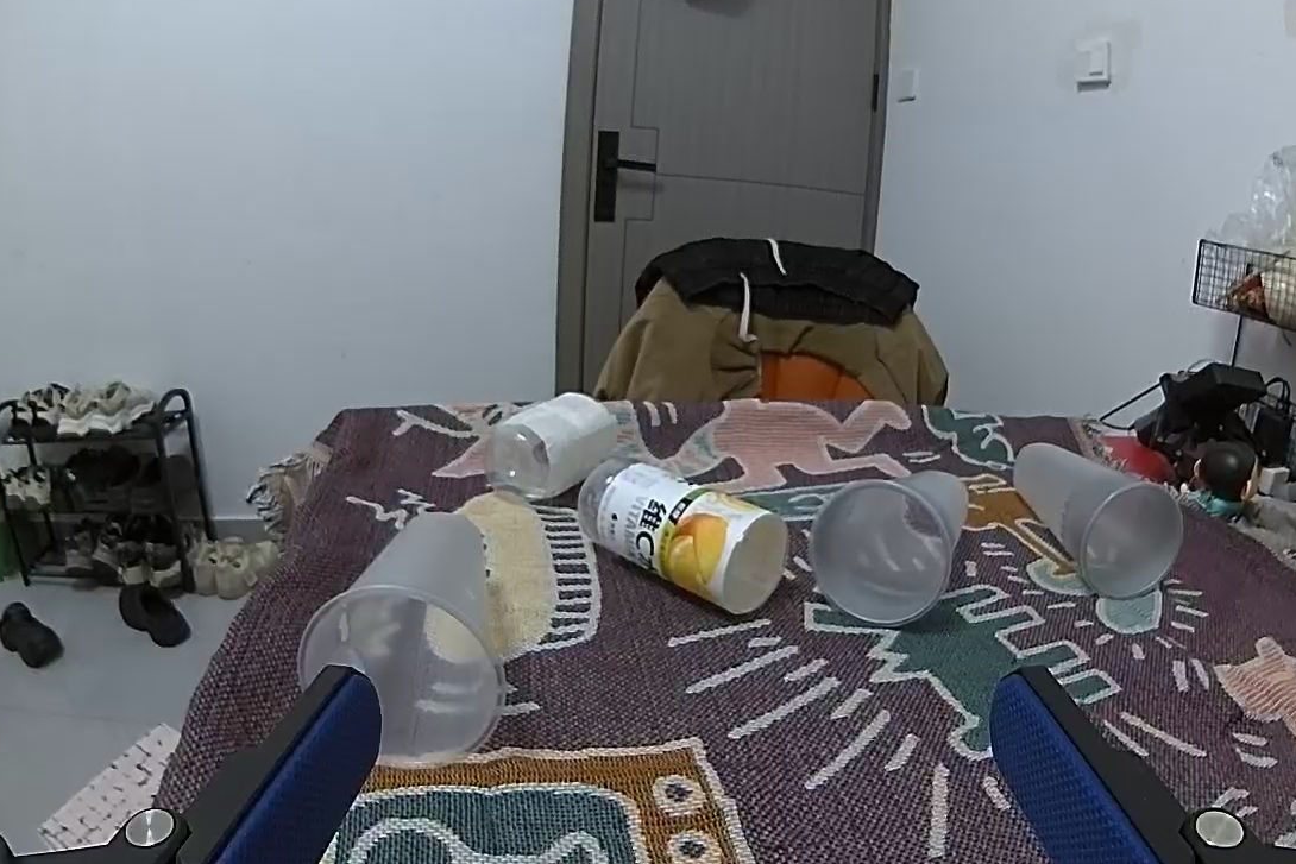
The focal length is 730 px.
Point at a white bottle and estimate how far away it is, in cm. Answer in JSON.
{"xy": [545, 448], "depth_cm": 53.0}
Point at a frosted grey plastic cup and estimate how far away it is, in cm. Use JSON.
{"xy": [413, 619], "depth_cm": 27.3}
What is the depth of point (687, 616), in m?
0.42
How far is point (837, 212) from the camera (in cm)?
197.5
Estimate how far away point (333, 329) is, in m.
1.73
